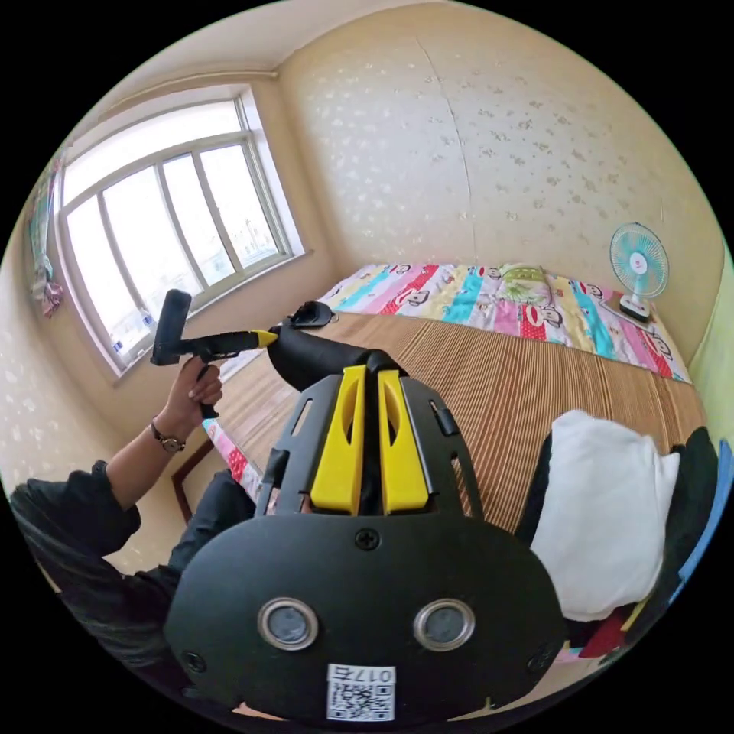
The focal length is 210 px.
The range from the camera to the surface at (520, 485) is 37.0 centimeters.
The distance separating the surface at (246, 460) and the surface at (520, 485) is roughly 77.0 centimeters.
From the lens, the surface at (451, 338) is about 81.9 centimeters away.
